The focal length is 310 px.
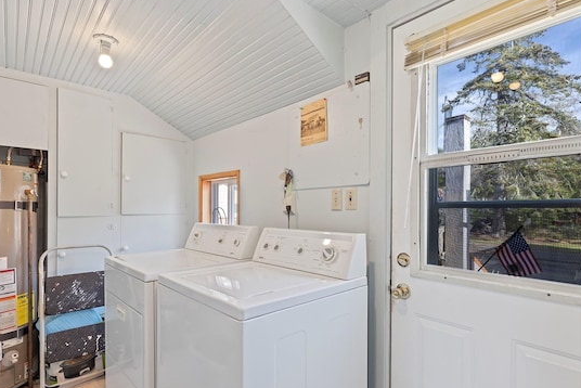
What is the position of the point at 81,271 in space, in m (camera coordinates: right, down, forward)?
(-1.78, 0.67, 2.72)

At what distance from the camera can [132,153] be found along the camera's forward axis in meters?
3.00

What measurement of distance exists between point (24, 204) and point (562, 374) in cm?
312

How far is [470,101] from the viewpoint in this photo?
51.9 inches

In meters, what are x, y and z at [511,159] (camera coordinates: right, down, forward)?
(0.83, -0.13, 1.16)

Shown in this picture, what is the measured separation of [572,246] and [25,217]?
3.11 m

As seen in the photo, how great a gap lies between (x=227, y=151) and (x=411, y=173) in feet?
5.83

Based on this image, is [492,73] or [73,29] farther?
[73,29]

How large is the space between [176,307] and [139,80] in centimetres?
207

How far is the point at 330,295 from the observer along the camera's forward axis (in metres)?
1.29

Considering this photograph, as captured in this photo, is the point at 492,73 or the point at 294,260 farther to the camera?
the point at 294,260

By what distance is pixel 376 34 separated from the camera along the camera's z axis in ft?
5.33

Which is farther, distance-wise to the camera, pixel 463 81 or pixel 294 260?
pixel 294 260

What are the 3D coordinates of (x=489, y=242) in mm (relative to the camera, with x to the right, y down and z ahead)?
(797, 194, 1221)

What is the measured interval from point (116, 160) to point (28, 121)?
65 centimetres

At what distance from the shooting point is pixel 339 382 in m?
1.29

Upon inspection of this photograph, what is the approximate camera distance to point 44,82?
2.60m

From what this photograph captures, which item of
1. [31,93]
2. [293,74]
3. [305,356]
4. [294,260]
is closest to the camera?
[305,356]

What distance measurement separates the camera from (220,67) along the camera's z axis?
2155 mm

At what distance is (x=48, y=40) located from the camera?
2.09 m

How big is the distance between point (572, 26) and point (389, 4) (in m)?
0.79

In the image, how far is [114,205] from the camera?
2.89 meters

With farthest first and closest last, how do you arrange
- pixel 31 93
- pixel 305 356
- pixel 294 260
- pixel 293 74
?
pixel 31 93 > pixel 293 74 > pixel 294 260 > pixel 305 356
